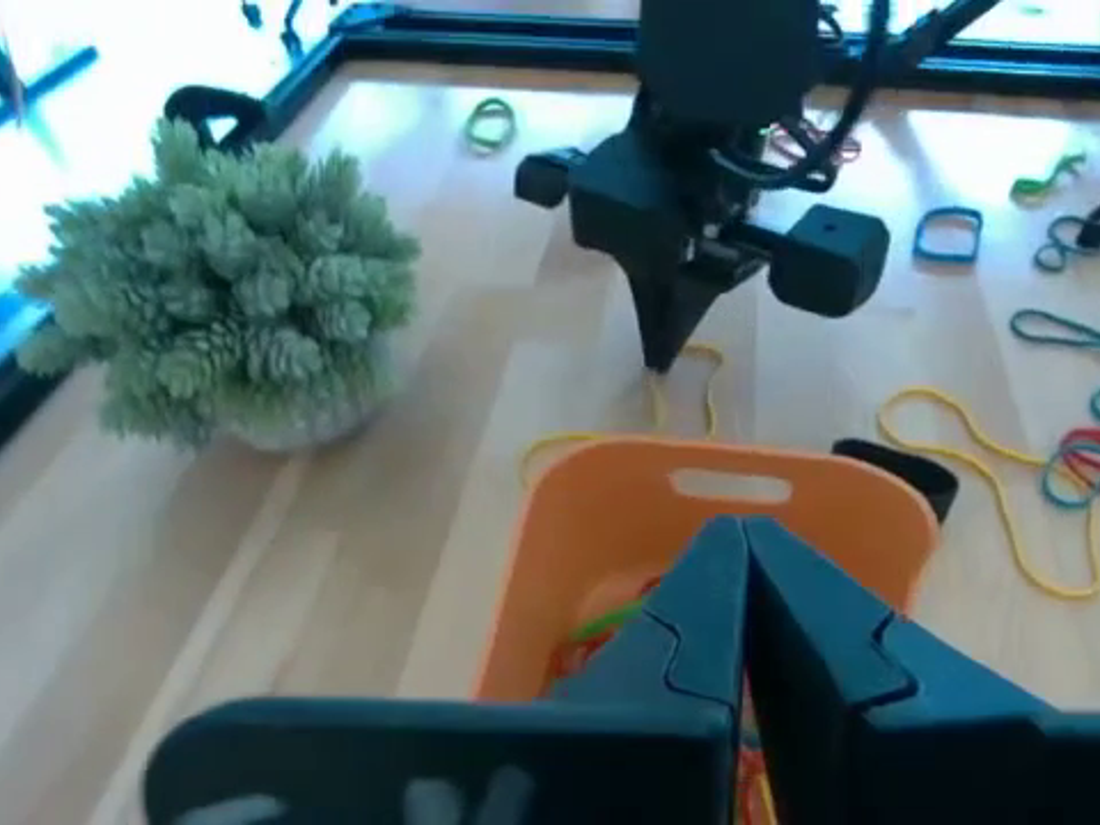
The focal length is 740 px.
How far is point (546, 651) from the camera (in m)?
0.281
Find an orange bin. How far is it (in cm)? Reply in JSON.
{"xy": [613, 519], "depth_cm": 30.1}
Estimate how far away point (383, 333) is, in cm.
33.4
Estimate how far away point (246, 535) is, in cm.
34.1
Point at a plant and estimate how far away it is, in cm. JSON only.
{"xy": [221, 283], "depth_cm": 28.9}
